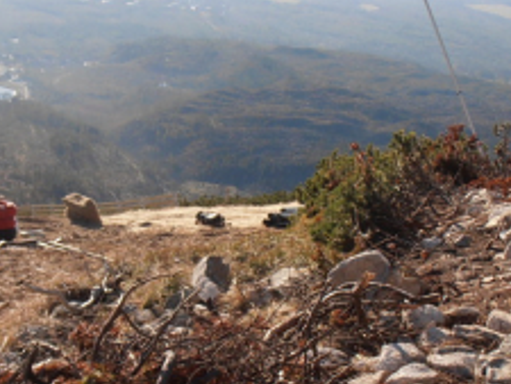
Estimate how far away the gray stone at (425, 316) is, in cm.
478.1
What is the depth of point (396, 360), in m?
4.20
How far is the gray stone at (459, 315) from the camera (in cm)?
486.3
